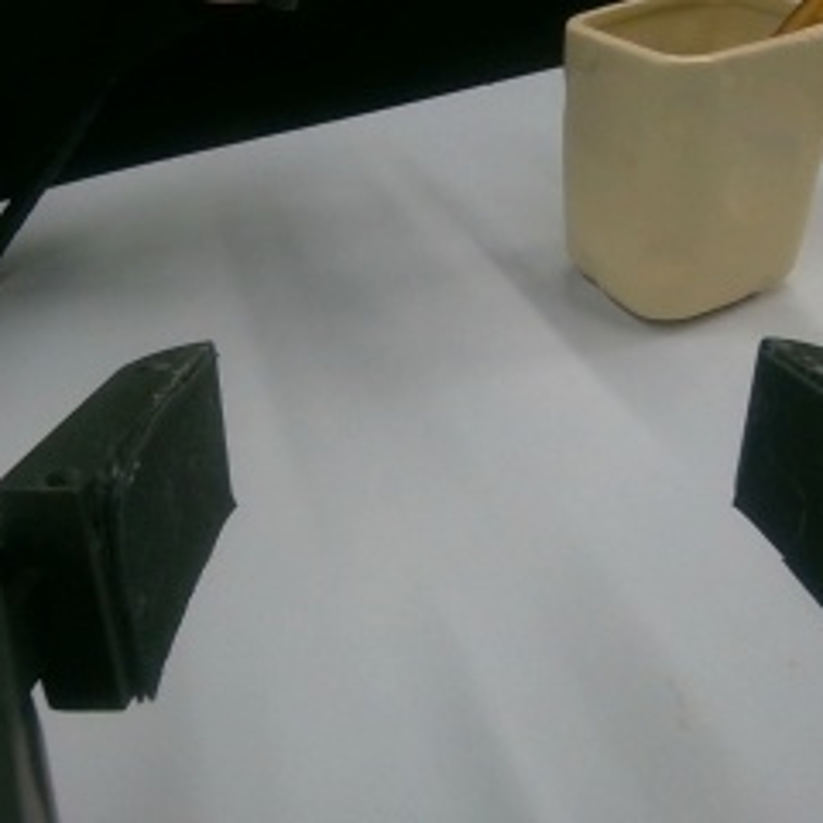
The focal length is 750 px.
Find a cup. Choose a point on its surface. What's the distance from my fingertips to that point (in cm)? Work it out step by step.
Where the fingertips would meet: pixel (489, 454), depth ≈ 11.2 cm
Cup: pixel (697, 108), depth ≈ 25.3 cm
Ahead = object depth - fingertip depth = 25.3 - 11.2 = 14.1 cm
Right of the fingertips ≈ 8.2 cm
Down from the fingertips ≈ -11.0 cm
Straight-line distance = √(ahead² + right² + down²) = √(14.1² + 8.2² + (-11.0)²) = 19.7 cm
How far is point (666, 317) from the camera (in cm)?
31.3
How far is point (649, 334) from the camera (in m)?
0.32
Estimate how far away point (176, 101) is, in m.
0.54
